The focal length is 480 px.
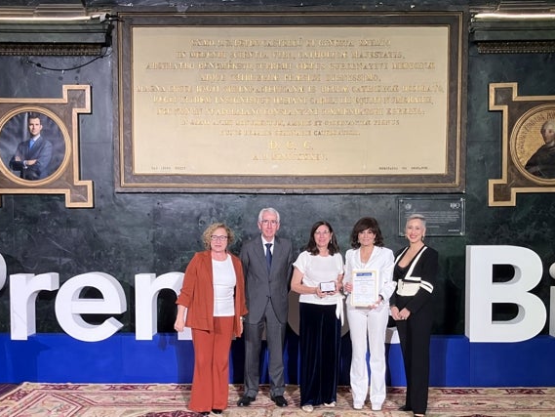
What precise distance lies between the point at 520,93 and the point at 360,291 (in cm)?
259

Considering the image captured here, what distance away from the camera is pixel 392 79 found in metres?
4.55

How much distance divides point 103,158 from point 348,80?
2515mm

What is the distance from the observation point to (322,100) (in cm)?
460

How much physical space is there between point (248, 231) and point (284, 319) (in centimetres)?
111

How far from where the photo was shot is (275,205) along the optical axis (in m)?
4.66

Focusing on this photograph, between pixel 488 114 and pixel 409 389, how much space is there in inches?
105

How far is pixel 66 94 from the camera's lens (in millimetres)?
4686

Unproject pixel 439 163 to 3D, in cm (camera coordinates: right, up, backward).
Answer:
(157, 43, -455)

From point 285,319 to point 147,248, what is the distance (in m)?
1.68

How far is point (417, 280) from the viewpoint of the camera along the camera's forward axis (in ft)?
11.8

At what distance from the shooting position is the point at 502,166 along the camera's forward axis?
4.53 metres

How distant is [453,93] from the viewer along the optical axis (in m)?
4.52

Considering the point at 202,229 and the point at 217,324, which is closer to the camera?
the point at 217,324

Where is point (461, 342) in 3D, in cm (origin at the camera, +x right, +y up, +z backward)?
(167, -121, -424)

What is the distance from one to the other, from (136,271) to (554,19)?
4652mm

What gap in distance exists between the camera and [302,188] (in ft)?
15.2

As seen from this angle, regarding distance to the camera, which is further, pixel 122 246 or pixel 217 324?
pixel 122 246

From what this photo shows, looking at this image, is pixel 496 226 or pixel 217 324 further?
pixel 496 226

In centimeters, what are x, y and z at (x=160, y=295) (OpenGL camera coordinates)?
(-116, -86, -478)

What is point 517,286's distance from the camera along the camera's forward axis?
4133 millimetres
